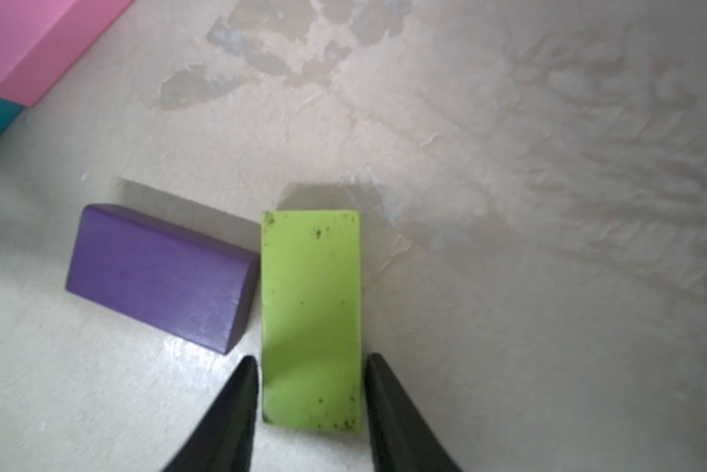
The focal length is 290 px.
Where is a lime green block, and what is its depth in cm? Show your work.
Position in the image: (312, 332)
Edges: (262, 322), (360, 321)
Size in pixels = sqrt((360 - 262)^2 + (322 - 321)^2) = 98 px
Actual size ≈ 3.0 cm
Depth = focal length * actual size / size in pixels = 290 * 3.0 / 98 = 8.9 cm
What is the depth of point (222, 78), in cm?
10.6
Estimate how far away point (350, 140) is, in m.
0.100
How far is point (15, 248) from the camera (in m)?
0.118
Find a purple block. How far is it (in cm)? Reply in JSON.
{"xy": [151, 269], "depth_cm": 9.5}
